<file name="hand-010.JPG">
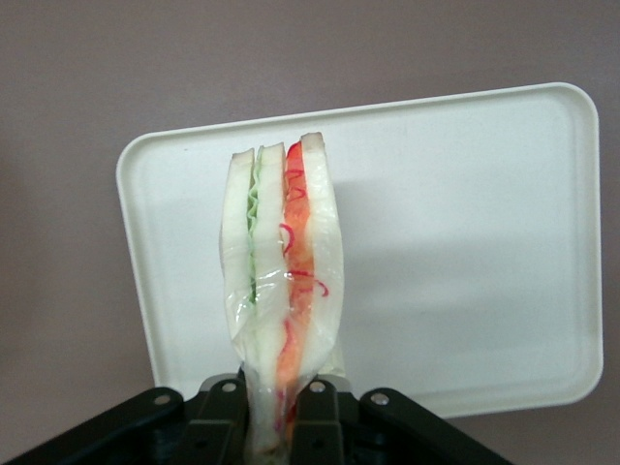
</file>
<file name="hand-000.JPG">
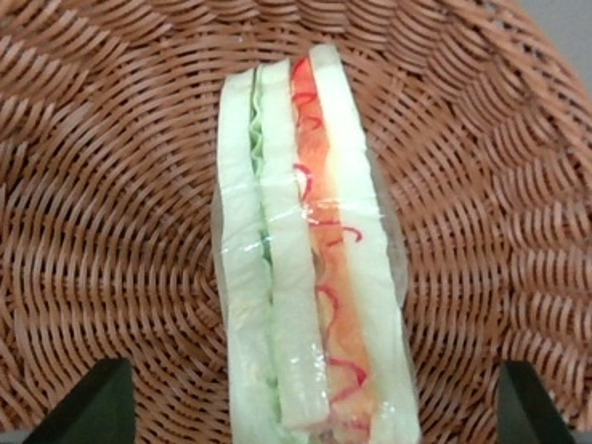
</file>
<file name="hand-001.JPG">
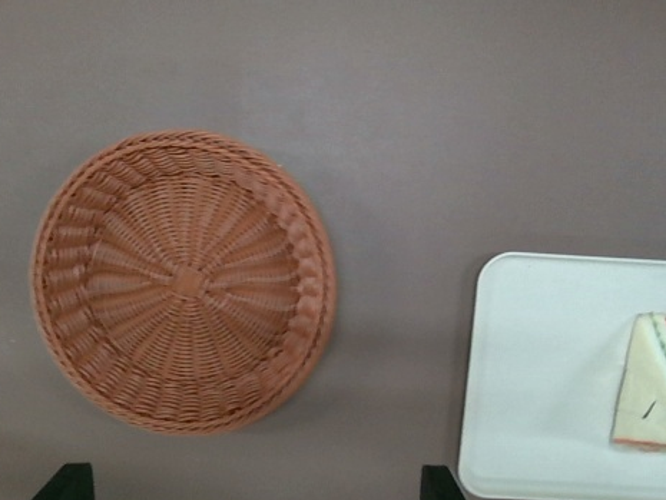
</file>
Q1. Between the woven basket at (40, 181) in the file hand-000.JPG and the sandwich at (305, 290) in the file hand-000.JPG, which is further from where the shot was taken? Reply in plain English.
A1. It's the woven basket.

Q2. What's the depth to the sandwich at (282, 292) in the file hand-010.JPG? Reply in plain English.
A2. 13.5 centimetres, roughly.

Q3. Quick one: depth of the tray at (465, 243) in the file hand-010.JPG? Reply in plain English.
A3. 31.8 centimetres or so.

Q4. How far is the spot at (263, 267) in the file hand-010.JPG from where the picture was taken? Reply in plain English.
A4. The spot at (263, 267) in the file hand-010.JPG sits about 13.9 centimetres away.

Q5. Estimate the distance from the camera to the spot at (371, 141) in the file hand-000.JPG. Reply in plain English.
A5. About 25.8 centimetres.

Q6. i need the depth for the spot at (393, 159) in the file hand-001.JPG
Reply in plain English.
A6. About 57.3 centimetres.

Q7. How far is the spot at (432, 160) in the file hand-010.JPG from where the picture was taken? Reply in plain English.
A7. It's about 30.9 centimetres away.

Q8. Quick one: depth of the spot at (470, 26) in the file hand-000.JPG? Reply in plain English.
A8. The depth is 21.5 centimetres.

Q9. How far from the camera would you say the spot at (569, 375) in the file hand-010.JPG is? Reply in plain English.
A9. Roughly 33.3 centimetres.

